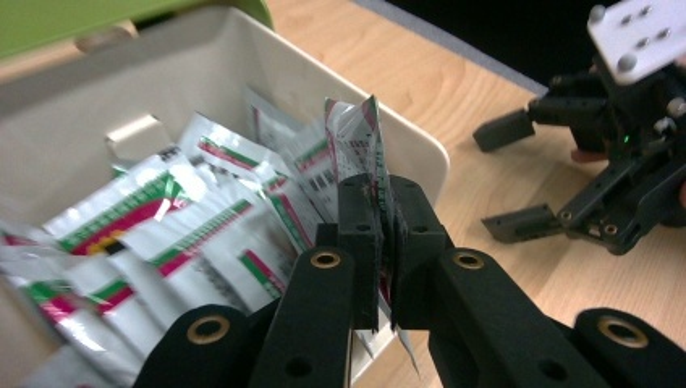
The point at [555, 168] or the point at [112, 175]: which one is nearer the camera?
point at [112, 175]
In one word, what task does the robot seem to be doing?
Picking
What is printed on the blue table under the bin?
The table is light wood, not blue.
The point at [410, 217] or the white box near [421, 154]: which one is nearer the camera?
point at [410, 217]
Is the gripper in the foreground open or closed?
The gripper is closed on a packet.
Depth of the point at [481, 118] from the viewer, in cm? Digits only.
30.4
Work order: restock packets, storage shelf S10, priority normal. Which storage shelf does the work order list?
Shelf S10
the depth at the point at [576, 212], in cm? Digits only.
18.5
